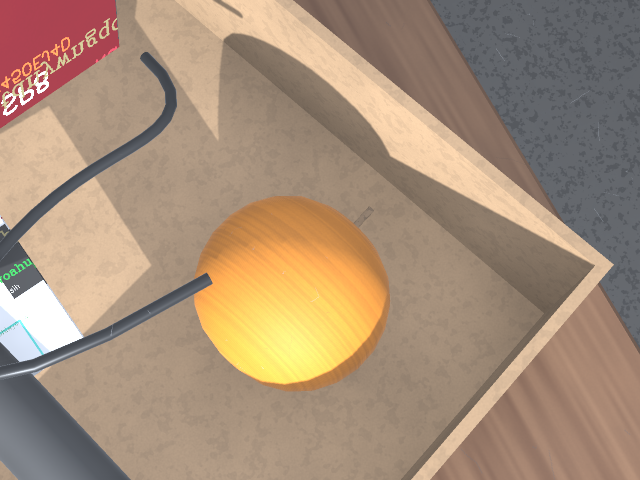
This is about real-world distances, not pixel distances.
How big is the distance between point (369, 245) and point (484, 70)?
110.2 centimetres

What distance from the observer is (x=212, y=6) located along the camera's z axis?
40.0 centimetres

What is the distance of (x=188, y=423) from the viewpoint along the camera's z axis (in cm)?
38.0

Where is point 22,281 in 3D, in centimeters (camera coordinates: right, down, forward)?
(-9.6, 1.3, 33.1)

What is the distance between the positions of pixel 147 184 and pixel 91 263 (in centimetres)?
3.8

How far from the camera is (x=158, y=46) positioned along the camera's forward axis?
0.423 m

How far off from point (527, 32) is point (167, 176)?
1103 mm

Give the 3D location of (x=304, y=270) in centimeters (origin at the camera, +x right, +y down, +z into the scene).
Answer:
(-0.5, 1.0, 32.6)

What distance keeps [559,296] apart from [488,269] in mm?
37

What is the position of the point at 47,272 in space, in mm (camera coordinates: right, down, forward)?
(-105, 12, 395)

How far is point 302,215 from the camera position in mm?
338

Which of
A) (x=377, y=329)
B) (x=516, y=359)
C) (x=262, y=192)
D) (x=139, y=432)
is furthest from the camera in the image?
(x=262, y=192)

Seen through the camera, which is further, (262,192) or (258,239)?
(262,192)

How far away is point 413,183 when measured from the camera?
388 mm

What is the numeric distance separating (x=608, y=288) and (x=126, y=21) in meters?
1.014

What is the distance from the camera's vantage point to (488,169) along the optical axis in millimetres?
333

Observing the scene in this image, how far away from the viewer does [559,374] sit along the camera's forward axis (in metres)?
0.390

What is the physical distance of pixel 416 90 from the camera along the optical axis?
422mm

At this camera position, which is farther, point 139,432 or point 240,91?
point 240,91

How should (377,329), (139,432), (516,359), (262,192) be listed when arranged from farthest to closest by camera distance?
(262,192) > (139,432) > (377,329) > (516,359)

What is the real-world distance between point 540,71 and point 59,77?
1.141 m

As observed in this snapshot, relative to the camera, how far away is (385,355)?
388mm
